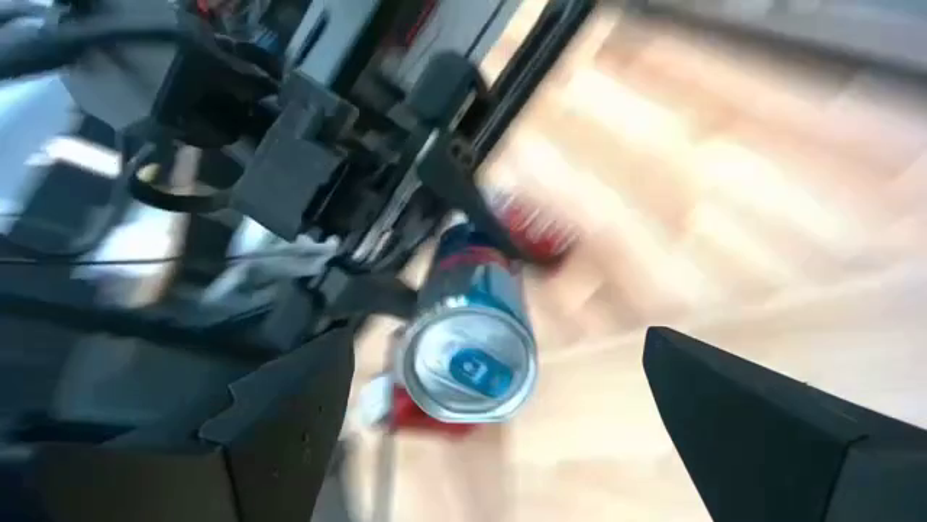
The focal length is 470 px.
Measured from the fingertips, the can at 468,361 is 6.9 cm away.
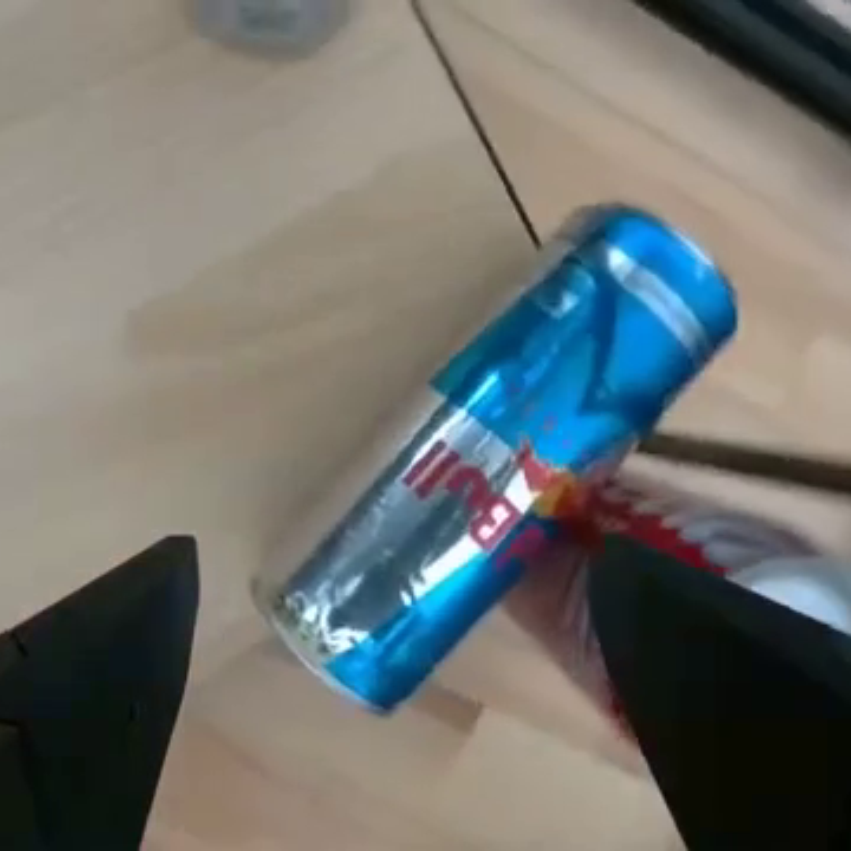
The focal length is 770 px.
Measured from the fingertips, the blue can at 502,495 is 8.0 cm away.
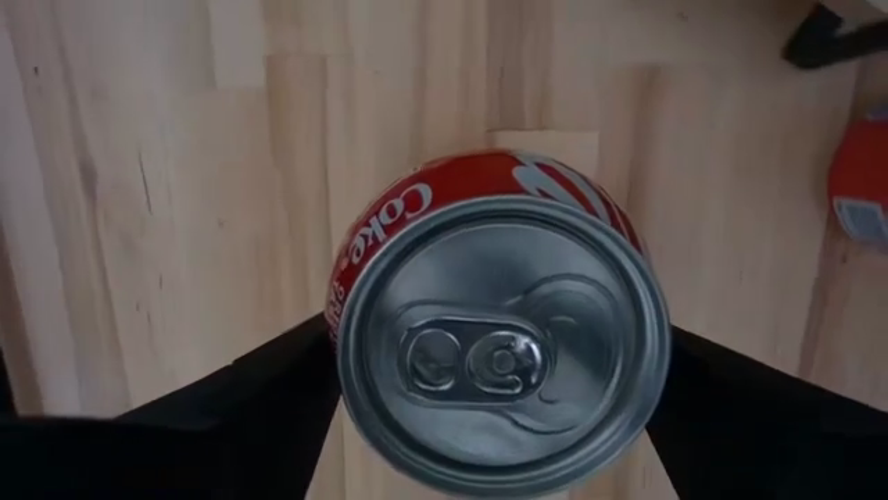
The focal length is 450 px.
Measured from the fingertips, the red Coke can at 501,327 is 3.3 cm away.
